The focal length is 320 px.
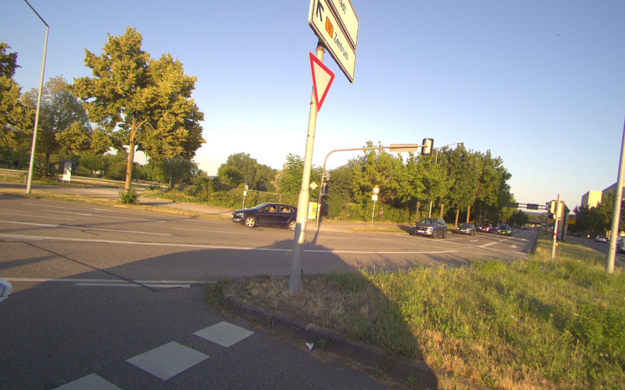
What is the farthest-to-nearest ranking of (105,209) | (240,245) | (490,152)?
(490,152)
(105,209)
(240,245)

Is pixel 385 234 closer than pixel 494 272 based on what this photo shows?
No

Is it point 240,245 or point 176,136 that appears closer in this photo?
point 240,245

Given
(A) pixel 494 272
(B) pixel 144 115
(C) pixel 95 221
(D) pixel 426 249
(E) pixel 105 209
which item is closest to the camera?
(A) pixel 494 272

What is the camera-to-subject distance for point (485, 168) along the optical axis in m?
57.4

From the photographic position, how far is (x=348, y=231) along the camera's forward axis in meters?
23.6

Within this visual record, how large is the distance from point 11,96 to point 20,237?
18.1 metres

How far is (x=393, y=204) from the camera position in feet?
135

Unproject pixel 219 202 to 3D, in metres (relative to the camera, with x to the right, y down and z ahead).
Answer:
(-9.01, -0.07, 30.66)

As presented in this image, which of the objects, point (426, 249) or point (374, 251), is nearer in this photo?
point (374, 251)

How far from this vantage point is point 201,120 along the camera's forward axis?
75.4 feet

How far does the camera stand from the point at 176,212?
19.3 metres

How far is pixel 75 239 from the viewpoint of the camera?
781 centimetres

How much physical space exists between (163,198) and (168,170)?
75.8 ft

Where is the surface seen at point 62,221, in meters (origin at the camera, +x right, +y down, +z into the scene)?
(-8.22, 0.56, 10.51)

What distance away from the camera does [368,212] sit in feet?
115

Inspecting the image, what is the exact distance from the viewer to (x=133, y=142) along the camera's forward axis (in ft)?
67.0

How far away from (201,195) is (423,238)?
76.3 feet

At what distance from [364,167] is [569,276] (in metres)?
27.8

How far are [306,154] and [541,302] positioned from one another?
4982 mm

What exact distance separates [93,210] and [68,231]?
8161mm

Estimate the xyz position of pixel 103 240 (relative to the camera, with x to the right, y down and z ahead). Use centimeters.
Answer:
(-532, 90, 811)

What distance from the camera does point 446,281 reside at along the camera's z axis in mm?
6724
